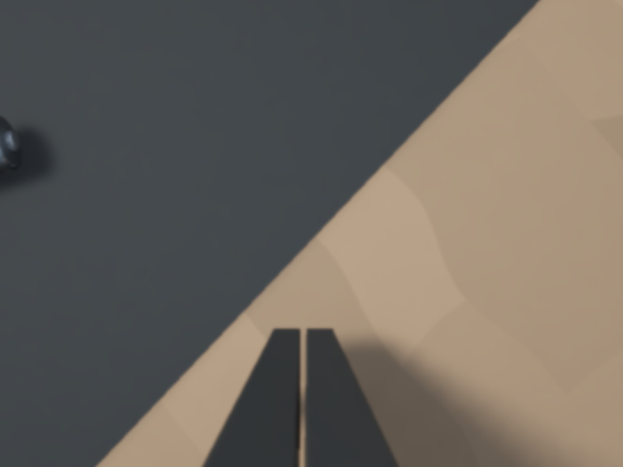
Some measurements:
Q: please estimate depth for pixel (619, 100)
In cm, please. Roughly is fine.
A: Pixel (619, 100) is at a depth of 13 cm.
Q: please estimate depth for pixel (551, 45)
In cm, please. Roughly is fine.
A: Pixel (551, 45) is at a depth of 14 cm.
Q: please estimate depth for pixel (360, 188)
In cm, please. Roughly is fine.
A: Pixel (360, 188) is at a depth of 14 cm.
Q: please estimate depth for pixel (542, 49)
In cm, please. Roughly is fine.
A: Pixel (542, 49) is at a depth of 14 cm.
